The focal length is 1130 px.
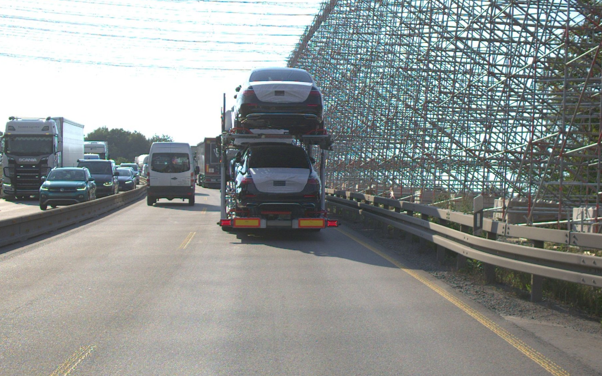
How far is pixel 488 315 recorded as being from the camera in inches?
480

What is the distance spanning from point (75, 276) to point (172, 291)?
7.49 feet

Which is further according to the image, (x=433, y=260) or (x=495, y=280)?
(x=433, y=260)

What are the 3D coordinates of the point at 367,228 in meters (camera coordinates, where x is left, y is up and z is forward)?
(-1.75, -1.05, 29.74)

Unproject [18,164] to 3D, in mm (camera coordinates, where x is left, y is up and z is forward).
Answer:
(13052, 1087, 52407)

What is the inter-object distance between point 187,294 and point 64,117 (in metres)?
41.8

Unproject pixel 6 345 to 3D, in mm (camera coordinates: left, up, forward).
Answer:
(2500, -1329, 9613)

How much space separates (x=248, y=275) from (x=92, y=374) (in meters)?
8.04

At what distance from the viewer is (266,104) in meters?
23.4

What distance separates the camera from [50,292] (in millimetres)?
13689

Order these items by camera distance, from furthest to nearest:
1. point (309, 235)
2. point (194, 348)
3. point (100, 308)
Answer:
1. point (309, 235)
2. point (100, 308)
3. point (194, 348)

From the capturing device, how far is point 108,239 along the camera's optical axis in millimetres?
23934

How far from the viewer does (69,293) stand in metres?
13.6

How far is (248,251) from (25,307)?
361 inches

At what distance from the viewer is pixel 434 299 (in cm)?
1373

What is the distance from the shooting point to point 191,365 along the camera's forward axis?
895 centimetres

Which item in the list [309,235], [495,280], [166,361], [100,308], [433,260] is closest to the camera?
[166,361]

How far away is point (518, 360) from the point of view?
30.3 feet

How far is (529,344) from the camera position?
1019 cm

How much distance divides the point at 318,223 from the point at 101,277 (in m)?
8.72

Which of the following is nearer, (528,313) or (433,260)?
(528,313)

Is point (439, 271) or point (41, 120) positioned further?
point (41, 120)

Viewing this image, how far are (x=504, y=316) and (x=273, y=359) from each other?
12.5ft
